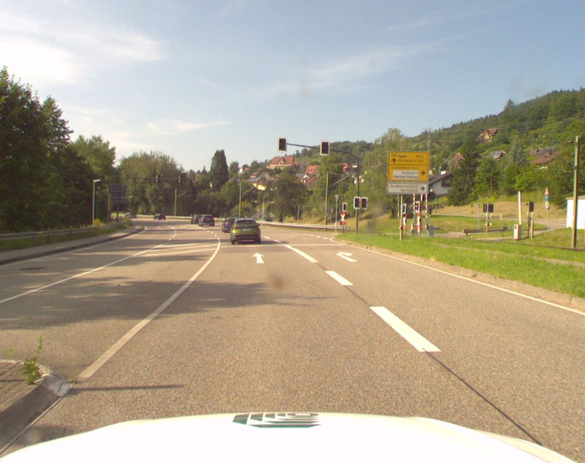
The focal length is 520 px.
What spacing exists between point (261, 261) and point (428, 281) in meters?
7.05

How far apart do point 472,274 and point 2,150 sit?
1127 inches

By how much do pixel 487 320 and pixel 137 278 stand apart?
8746 millimetres

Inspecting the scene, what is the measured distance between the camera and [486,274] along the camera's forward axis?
12.8m

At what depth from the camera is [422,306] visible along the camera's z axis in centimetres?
878

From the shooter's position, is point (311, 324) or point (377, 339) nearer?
point (377, 339)

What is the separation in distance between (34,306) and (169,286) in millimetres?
3252

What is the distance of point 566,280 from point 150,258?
1408cm

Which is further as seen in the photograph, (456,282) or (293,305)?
(456,282)

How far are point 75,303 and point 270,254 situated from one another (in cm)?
1201

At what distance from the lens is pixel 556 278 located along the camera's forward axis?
35.7ft

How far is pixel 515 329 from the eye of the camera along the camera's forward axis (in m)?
7.09

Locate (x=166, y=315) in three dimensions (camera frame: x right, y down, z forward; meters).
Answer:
(-1.96, 1.28, 8.02)

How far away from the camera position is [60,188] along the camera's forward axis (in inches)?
1989

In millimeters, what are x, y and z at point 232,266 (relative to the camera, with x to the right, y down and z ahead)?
(-1903, 1069, 16056)

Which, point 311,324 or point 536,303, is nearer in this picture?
point 311,324

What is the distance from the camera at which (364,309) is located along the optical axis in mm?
8631

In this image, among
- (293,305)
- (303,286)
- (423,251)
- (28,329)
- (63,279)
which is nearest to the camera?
(28,329)

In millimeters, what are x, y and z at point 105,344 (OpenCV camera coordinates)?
(-2266, 1333, 6219)

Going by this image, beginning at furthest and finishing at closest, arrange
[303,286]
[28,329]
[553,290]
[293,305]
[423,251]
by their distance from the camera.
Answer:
[423,251]
[303,286]
[553,290]
[293,305]
[28,329]

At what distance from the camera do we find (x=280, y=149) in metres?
35.3

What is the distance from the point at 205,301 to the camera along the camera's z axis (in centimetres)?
953

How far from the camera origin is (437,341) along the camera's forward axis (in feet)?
21.1
